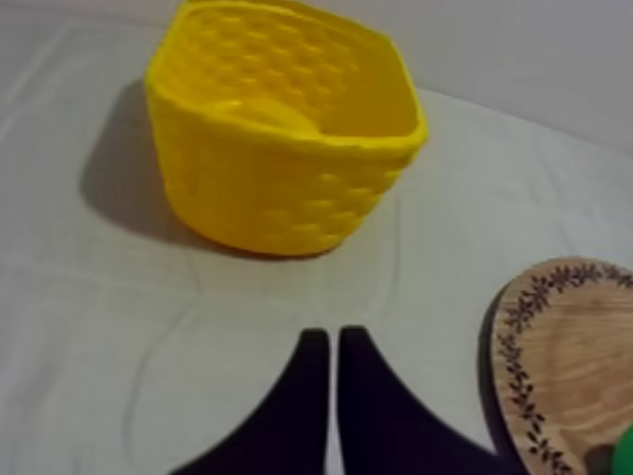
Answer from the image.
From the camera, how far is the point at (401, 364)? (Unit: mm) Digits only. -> 363
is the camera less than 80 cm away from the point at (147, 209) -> Yep.
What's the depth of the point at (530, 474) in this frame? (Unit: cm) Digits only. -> 30
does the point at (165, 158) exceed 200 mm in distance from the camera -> Yep.
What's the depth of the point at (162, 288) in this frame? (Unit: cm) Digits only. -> 36
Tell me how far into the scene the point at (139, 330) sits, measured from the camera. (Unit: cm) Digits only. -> 33
